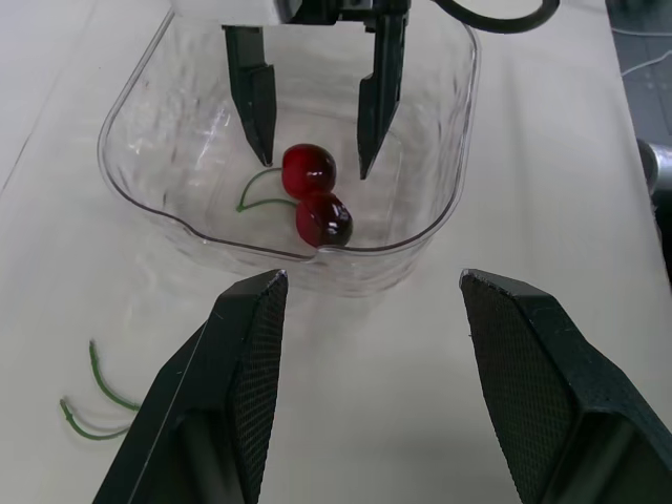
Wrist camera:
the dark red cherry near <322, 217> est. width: 29 mm
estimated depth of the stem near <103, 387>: 197 mm
